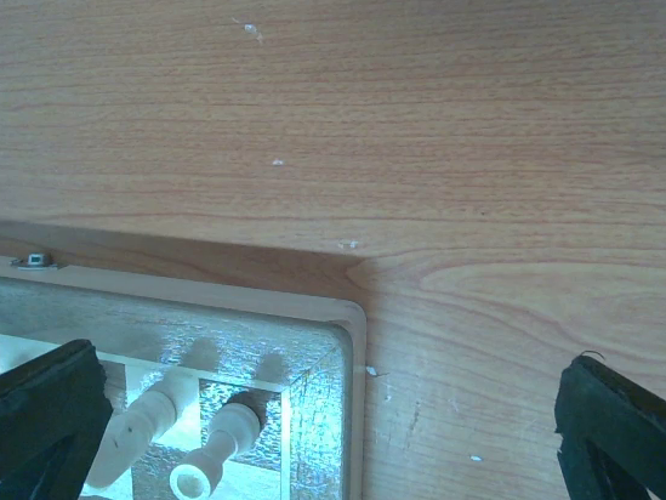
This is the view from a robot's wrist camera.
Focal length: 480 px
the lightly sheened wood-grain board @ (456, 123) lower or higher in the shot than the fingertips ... higher
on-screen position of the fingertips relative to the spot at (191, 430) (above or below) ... above
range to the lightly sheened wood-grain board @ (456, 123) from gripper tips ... 92 mm
